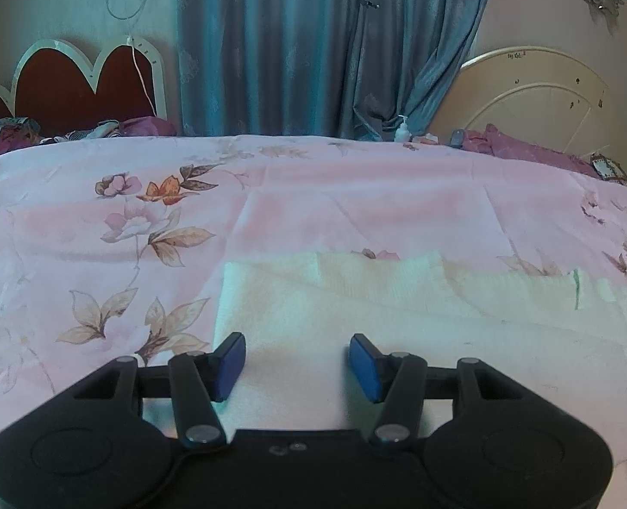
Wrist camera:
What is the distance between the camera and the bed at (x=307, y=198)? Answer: Somewhere near 27.3cm.
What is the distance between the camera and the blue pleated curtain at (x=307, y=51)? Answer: Somewhere near 116.2cm.
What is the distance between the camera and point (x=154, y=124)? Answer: Somewhere near 126.0cm.
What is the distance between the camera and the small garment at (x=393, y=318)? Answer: Somewhere near 18.3cm.
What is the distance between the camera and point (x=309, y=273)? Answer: Somewhere near 20.7cm.
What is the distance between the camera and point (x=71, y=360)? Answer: Somewhere near 14.1cm.
